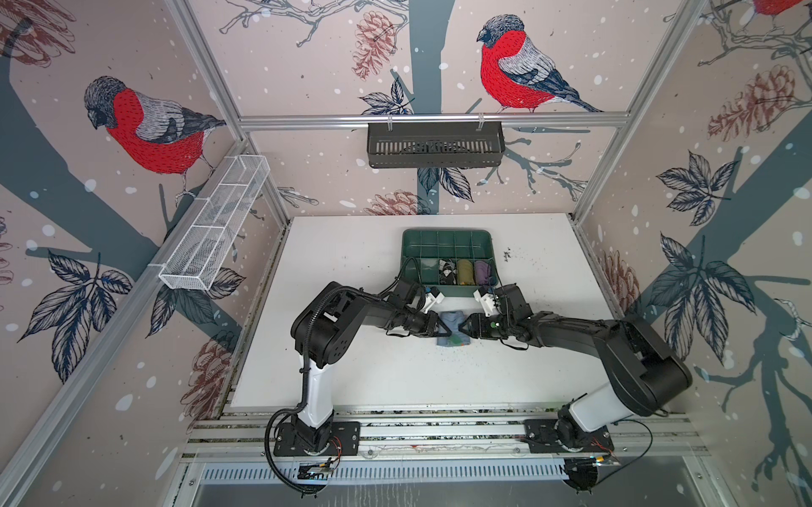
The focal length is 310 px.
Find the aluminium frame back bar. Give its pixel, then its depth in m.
(603, 121), 0.936 m
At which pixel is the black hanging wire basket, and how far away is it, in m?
(407, 144), 1.075 m
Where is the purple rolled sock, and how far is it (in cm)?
(482, 269), 98.7 cm
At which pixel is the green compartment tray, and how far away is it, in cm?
(475, 245), 112.9 cm
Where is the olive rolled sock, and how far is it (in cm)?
(465, 272), 98.6 cm
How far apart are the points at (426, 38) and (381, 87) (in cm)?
17.6
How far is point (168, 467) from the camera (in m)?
0.69
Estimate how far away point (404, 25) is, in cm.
79.1
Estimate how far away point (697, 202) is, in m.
0.71
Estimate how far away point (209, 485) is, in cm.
70.2
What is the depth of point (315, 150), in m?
1.05
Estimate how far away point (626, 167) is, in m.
1.01
